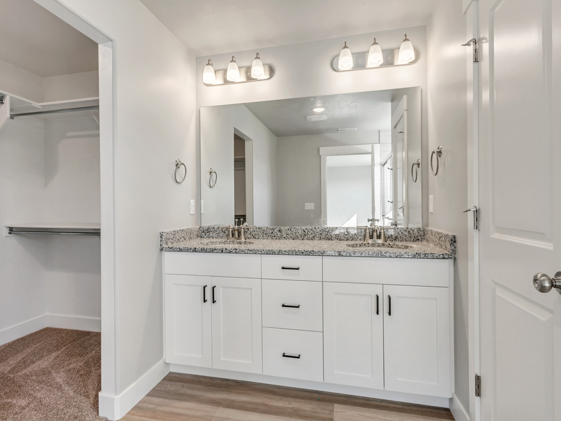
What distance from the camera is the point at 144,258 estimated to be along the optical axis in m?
1.92

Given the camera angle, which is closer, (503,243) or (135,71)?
(503,243)

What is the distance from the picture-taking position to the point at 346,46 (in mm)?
2256

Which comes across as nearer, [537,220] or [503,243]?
[537,220]

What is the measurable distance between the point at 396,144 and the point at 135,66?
5.79 ft

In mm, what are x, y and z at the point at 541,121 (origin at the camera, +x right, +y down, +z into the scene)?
(779, -265, 996)

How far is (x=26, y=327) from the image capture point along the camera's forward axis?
2.70m

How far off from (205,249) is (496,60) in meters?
1.72

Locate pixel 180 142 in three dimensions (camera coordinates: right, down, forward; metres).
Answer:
(-0.74, -0.50, 2.34)

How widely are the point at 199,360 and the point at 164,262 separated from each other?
2.20 feet

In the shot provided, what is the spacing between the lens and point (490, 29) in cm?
130

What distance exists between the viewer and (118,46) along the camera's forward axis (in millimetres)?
1690

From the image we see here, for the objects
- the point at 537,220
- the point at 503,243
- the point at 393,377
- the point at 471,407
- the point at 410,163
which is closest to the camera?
the point at 537,220

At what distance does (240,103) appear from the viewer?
8.25 feet

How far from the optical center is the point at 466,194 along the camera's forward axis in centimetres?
152

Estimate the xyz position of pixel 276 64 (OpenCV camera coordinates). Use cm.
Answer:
(-4, -111, 243)

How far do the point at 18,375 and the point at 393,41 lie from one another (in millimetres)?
3365

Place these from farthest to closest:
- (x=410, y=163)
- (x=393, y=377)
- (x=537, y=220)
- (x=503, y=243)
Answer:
1. (x=410, y=163)
2. (x=393, y=377)
3. (x=503, y=243)
4. (x=537, y=220)

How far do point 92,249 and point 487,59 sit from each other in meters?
3.09

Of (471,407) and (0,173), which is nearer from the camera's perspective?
(471,407)

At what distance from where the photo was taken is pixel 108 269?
1.68 m

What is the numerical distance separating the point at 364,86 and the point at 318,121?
398 millimetres

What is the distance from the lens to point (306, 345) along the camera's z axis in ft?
6.24
